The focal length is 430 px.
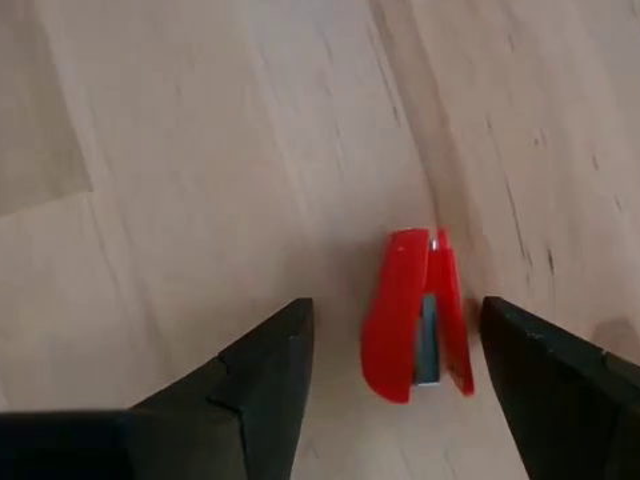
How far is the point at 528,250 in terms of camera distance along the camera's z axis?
0.108 metres

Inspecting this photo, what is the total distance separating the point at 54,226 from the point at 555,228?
0.437ft

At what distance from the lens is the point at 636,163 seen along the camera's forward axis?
0.105 m

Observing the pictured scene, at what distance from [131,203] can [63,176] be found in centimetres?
2.0

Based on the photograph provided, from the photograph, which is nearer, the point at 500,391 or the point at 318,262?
the point at 500,391

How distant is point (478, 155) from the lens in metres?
0.109

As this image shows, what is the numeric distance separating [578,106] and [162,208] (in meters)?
0.113

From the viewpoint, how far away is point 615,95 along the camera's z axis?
105mm

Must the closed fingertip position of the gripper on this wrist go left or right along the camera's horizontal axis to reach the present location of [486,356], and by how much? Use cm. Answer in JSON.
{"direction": "right", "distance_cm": 1.8}

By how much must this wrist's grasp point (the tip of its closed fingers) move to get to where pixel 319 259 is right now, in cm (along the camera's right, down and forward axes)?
(-2.1, -1.4, 0.6)

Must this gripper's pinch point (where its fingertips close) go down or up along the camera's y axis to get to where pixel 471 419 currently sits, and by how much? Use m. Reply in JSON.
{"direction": "down", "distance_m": 0.028}

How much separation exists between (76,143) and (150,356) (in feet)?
0.199

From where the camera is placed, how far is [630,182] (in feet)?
0.344

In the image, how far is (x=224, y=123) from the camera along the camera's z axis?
0.117m

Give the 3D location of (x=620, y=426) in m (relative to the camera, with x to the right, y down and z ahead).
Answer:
(0.041, 0.025, 0.054)

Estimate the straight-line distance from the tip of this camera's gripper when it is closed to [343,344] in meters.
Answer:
0.018

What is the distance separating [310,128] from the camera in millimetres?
114

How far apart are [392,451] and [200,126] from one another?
100mm

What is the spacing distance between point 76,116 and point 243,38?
5.0 centimetres

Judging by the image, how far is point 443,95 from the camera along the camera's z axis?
0.363 feet

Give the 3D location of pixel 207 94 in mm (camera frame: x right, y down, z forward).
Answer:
(-30, -39, 118)

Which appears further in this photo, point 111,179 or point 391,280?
point 111,179

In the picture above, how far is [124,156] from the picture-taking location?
120 mm

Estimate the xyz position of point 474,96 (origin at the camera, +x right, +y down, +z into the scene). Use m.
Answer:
(0.040, -0.038, 0.110)

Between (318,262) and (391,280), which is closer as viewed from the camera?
(391,280)
